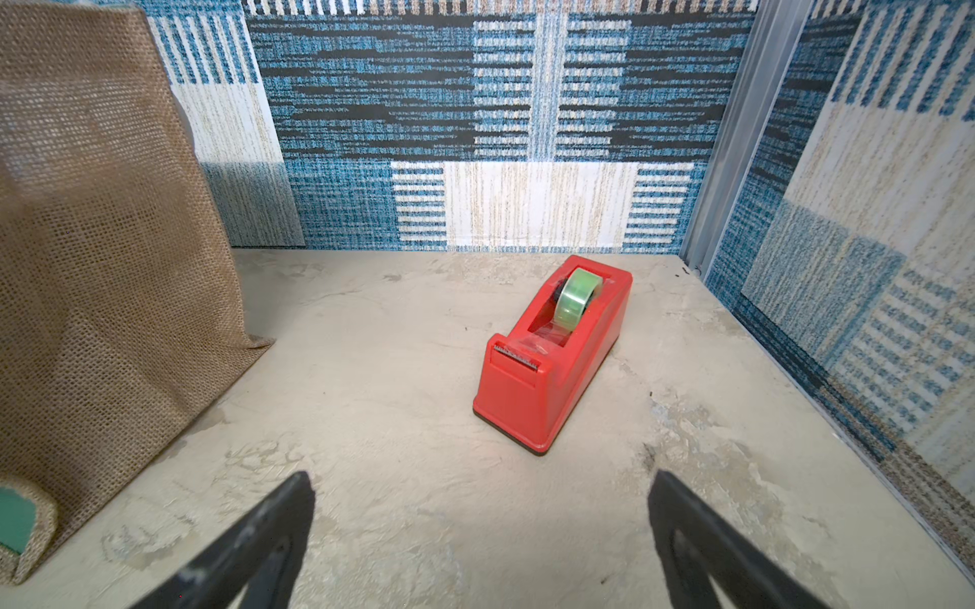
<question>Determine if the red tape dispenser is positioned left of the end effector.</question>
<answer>no</answer>
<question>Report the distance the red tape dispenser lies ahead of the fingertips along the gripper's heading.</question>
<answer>10.7cm</answer>
